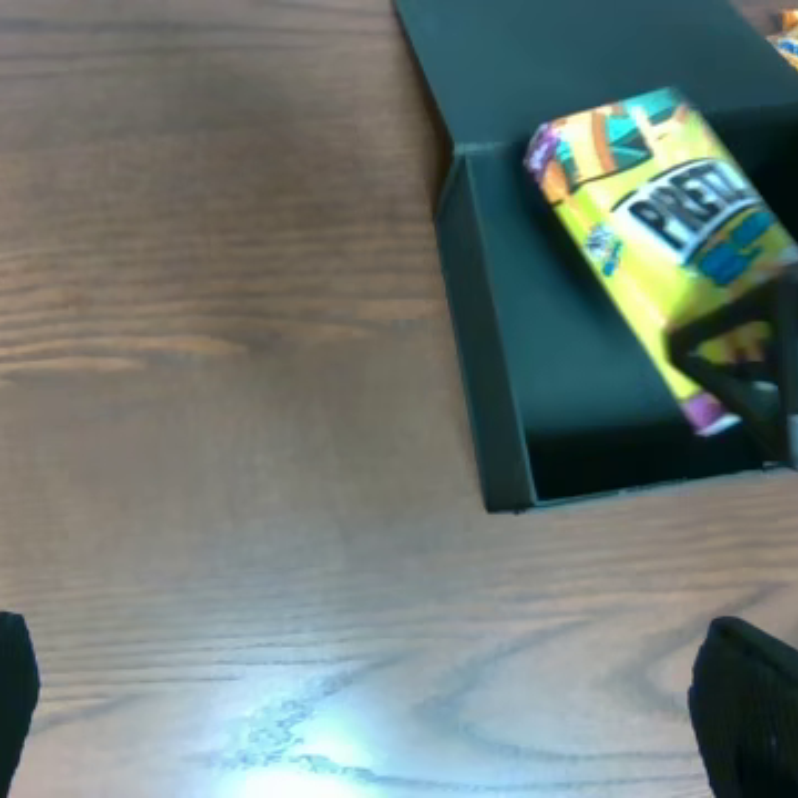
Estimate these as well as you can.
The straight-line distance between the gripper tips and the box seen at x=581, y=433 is 35 cm.
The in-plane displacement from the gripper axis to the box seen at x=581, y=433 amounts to 13 cm right and 13 cm down.
